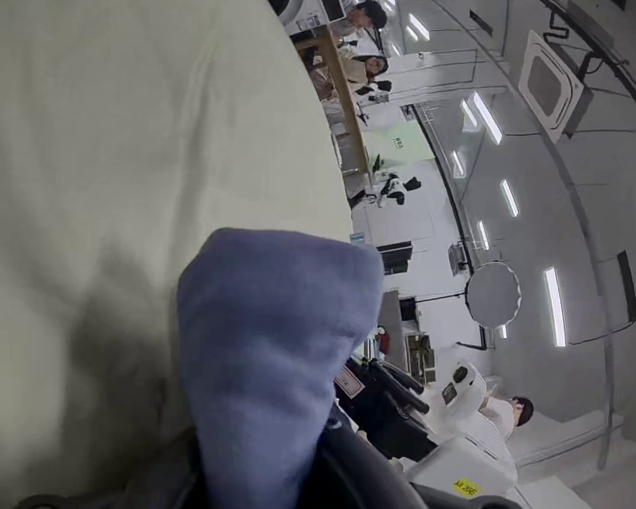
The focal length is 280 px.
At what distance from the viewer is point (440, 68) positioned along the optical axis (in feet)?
18.372

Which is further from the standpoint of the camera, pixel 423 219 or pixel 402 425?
pixel 423 219

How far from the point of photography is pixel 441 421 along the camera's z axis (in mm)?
199

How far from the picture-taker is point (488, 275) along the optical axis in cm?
328.8

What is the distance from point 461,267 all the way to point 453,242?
3.065 feet

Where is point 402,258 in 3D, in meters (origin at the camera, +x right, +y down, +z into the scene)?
(2.142, 0.076, 6.947)

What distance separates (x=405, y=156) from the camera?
5.074 meters

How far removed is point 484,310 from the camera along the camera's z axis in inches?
124.56

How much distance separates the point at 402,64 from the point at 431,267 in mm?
5918

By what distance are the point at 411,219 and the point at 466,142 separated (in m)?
5.295

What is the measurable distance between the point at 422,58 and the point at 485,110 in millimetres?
2411

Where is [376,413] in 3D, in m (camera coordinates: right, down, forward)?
(0.053, 0.128, 0.205)

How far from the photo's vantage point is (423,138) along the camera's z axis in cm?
517.0

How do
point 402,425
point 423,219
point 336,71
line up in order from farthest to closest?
point 423,219
point 336,71
point 402,425

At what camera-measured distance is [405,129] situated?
209.69 inches

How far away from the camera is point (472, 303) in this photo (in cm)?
322.2

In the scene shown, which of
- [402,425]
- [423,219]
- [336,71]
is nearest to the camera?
[402,425]

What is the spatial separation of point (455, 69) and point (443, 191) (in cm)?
432.3

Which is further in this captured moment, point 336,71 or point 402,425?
point 336,71

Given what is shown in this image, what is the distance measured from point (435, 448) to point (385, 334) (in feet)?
11.954

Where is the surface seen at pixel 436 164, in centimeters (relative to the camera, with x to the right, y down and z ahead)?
(427.9, -321.5, 937.6)

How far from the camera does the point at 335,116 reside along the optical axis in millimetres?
4689
